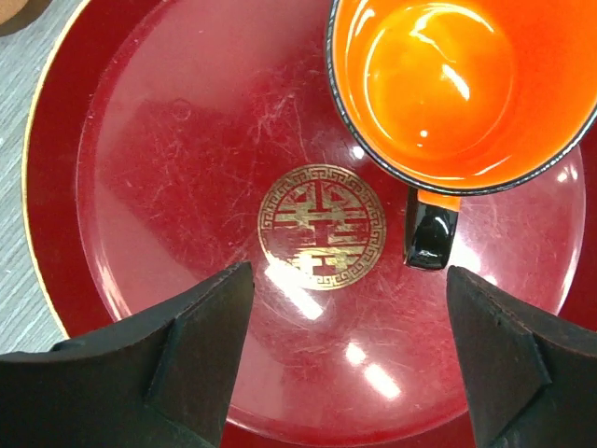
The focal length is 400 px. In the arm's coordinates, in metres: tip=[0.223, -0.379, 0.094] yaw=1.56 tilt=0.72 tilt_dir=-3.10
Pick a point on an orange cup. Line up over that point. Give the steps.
Orange cup: pixel (472, 79)
Spot straight below the gripper: (355, 238)
Offset right in the image ≈ 0.041 m
Offset up in the image ≈ 0.067 m
Image right, in the arm's axes = (cos(yaw), sin(yaw)) = (cos(1.56), sin(1.56)) = (0.011, 1.000)
Image up, in the arm's axes = (-sin(yaw), cos(yaw)) = (-1.000, 0.011)
Move = offset right × image right + offset up × image up = 0.041 × (0.011, 1.000) + 0.067 × (-1.000, 0.011) = (-0.067, 0.042) m
Target = tip + move = (0.223, -0.379) + (-0.067, 0.042) = (0.156, -0.337) m
Length of the move = √((-0.067)² + 0.042²) = 0.079 m
Lined up before the move (within 0.02 m)? 0.079 ≥ 0.02, so no
